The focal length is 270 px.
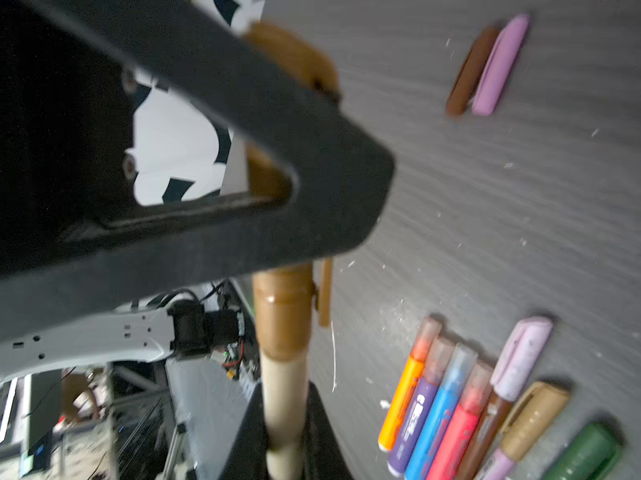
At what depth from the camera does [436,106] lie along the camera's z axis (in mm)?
257

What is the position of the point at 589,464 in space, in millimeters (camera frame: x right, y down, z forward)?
(155, 123, 179)

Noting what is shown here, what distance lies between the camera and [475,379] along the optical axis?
0.217 metres

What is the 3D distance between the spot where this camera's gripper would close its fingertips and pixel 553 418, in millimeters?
196

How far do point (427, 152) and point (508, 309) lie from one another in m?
0.137

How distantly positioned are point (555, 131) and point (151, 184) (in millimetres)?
661

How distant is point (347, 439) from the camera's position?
0.318 meters

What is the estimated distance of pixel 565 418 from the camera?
194 mm

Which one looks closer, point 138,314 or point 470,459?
point 470,459

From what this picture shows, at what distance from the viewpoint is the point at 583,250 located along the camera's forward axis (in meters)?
0.192

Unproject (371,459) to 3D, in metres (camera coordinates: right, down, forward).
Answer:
(0.052, 0.219, 0.293)

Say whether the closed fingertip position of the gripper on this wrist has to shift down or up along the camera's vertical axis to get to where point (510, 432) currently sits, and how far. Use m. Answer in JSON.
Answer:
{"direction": "down", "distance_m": 0.074}

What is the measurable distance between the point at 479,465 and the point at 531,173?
208mm

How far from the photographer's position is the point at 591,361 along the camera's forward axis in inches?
7.38

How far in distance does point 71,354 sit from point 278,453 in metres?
0.350

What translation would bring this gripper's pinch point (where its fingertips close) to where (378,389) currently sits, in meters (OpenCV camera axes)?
(0.072, 0.096, 0.197)

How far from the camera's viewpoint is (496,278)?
0.730ft

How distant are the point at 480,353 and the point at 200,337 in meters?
0.369

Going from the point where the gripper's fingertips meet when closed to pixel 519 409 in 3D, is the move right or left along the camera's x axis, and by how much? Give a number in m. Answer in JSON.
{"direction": "right", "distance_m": 0.149}

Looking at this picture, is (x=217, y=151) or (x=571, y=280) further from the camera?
(x=217, y=151)

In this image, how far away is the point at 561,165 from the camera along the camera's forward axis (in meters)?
0.200

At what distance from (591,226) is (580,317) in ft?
0.175

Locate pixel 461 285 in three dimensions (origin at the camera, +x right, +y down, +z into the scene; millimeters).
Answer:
(114, 35, 239)

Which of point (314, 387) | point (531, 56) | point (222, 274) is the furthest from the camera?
point (531, 56)

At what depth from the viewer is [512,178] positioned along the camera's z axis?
0.714ft

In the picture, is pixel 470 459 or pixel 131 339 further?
pixel 131 339

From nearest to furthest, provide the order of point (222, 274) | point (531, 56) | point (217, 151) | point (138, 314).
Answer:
point (222, 274) → point (531, 56) → point (138, 314) → point (217, 151)
